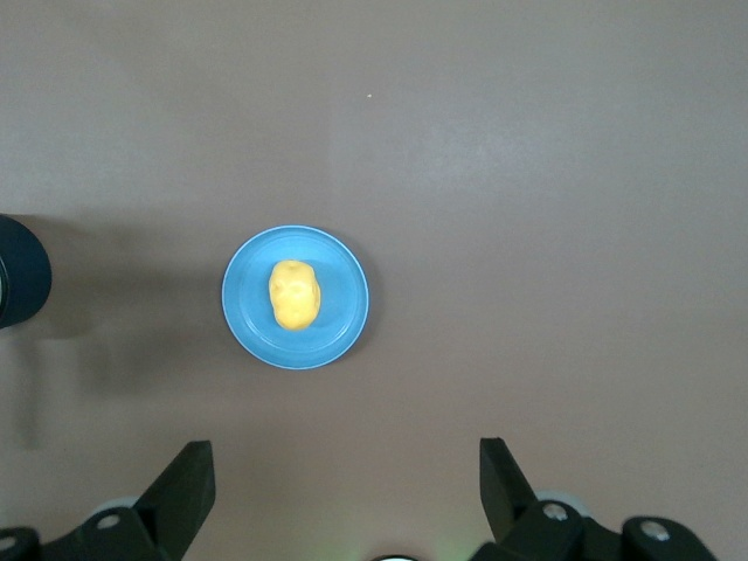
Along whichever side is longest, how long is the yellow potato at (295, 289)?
Approximately 8.8 cm.
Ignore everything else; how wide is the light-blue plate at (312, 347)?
19.6 cm
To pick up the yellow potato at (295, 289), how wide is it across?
The yellow potato at (295, 289): about 6.3 cm.
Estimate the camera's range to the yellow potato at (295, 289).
Approximately 56.2 cm.
